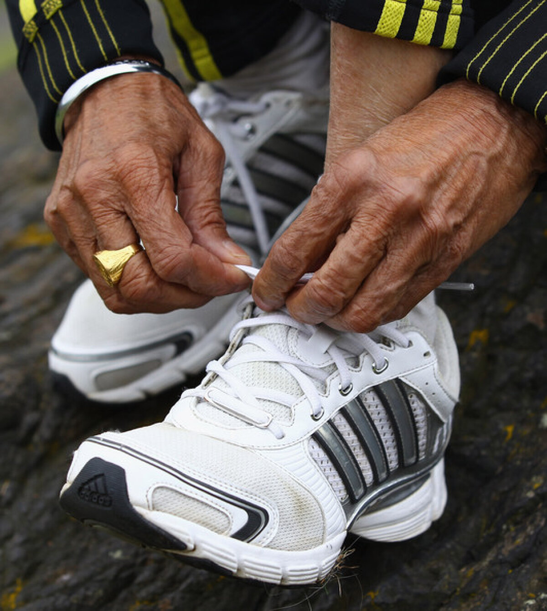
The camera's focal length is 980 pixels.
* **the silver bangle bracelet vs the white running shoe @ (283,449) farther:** the silver bangle bracelet
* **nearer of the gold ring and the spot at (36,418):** the gold ring
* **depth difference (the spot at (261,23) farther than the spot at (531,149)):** 5.5 inches
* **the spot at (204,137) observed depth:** 23.6 inches
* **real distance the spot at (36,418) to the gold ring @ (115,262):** 9.7 inches
